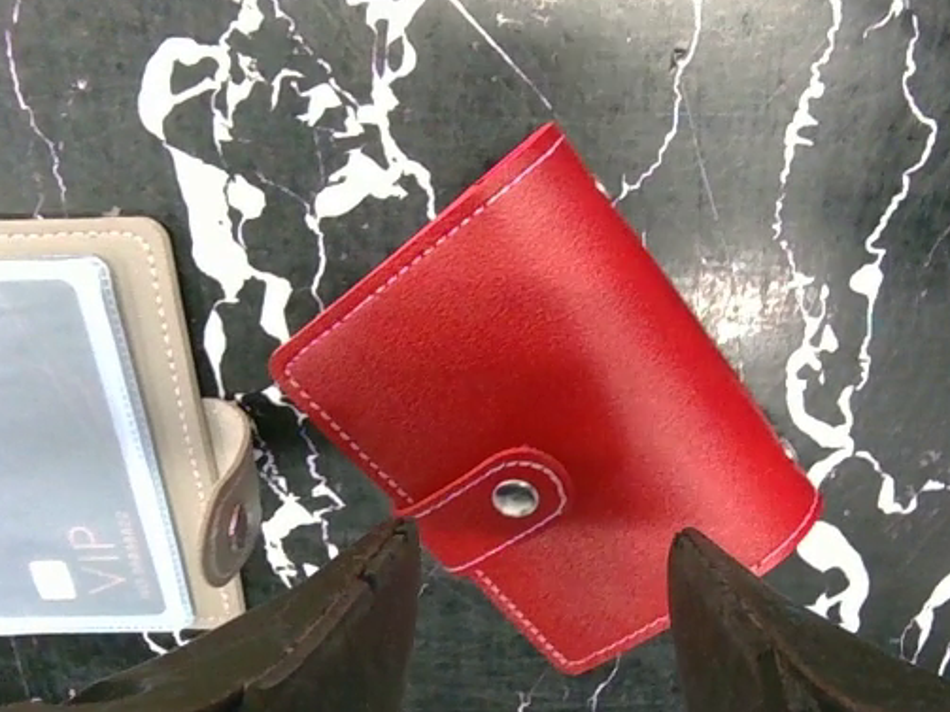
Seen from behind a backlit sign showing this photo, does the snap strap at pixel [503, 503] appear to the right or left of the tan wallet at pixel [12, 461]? left
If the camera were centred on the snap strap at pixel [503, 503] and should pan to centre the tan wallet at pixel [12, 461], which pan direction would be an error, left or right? right
